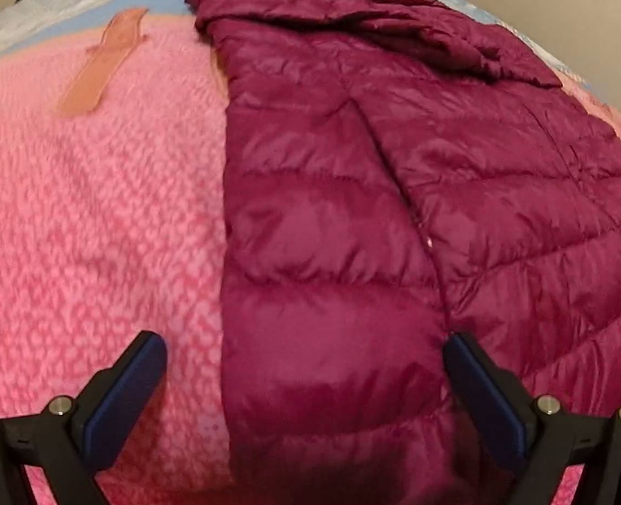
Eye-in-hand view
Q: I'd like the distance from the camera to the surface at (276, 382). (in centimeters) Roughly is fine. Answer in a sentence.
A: The range from the camera to the surface at (276, 382) is 9 cm.
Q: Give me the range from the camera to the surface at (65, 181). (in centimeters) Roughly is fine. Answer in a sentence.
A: Seen from the camera, the surface at (65, 181) lies at a depth of 12 cm.
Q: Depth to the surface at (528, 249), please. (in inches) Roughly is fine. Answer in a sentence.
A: Relative to the camera, the surface at (528, 249) sits at a depth of 5 in.
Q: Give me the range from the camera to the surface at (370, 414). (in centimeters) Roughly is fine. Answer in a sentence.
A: The distance from the camera to the surface at (370, 414) is 9 cm.
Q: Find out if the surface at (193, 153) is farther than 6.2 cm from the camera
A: yes
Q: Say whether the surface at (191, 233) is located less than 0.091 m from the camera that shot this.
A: no
